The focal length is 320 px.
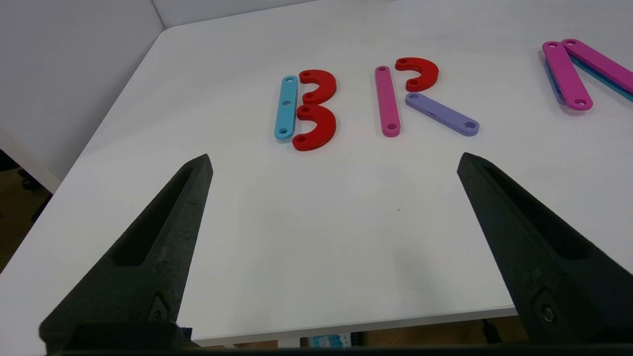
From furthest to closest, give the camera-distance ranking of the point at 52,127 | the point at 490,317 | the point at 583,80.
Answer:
the point at 52,127 > the point at 583,80 > the point at 490,317

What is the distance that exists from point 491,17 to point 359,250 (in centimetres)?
41.7

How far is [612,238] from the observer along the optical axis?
0.220 m

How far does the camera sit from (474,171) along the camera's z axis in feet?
0.358

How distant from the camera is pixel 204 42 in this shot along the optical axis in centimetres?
55.7

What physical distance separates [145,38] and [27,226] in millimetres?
1359

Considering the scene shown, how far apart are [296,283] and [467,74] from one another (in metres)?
0.309

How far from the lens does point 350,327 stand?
211 mm

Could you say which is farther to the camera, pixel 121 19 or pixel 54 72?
pixel 121 19

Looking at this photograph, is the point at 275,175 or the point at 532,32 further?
the point at 532,32

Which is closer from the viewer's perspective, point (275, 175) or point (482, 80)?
point (275, 175)

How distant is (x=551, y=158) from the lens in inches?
10.79

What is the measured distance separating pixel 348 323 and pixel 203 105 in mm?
330

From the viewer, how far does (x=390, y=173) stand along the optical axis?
0.291m

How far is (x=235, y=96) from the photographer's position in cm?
42.0

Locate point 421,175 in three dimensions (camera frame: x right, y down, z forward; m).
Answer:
(0.096, 0.000, 0.285)

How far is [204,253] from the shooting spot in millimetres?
265

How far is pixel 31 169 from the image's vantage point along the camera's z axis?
0.384 metres

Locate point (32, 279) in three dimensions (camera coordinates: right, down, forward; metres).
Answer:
(-0.244, 0.090, 0.276)

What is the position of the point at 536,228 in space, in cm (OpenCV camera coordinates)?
(6.0, 1.4, 8.5)

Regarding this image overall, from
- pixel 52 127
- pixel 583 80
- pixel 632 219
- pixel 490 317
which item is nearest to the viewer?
pixel 490 317

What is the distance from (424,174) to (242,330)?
0.636 ft

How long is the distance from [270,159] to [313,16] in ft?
1.137
